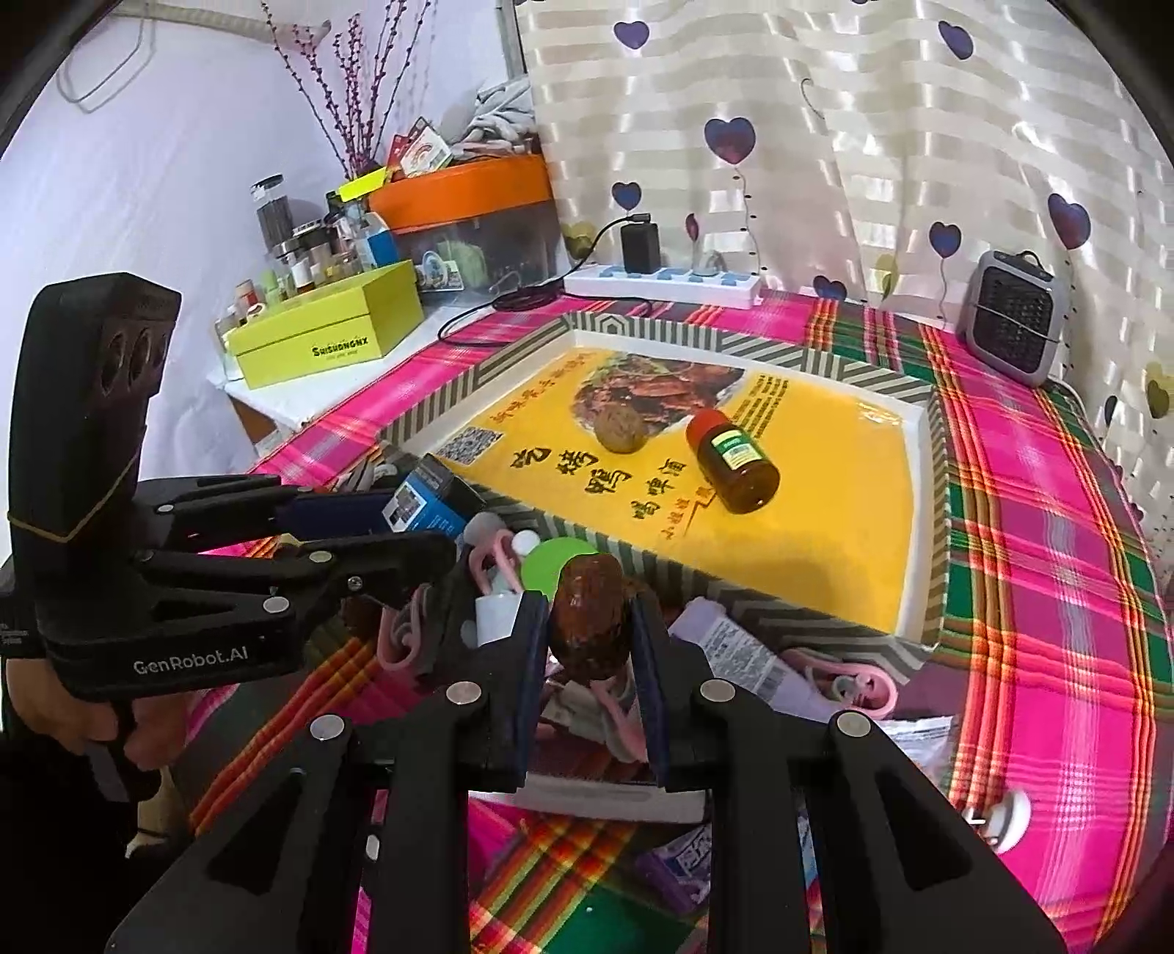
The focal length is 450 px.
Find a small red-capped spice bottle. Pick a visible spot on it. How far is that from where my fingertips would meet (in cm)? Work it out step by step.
Where the fingertips would meet: at (587, 616), depth ≈ 12.9 cm
Small red-capped spice bottle: at (735, 465), depth ≈ 20.5 cm
Ahead = object depth - fingertip depth = 20.5 - 12.9 = 7.6 cm
Right of the fingertips ≈ 7.0 cm
Down from the fingertips ≈ -4.9 cm
Straight-line distance = √(ahead² + right² + down²) = √(7.6² + 7.0² + (-4.9)²) = 11.4 cm
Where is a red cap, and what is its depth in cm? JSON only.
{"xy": [706, 419], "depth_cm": 23.5}
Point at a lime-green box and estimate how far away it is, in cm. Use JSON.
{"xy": [352, 319], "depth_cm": 47.0}
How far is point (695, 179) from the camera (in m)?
0.478
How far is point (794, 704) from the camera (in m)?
0.118
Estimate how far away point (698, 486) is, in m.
0.240
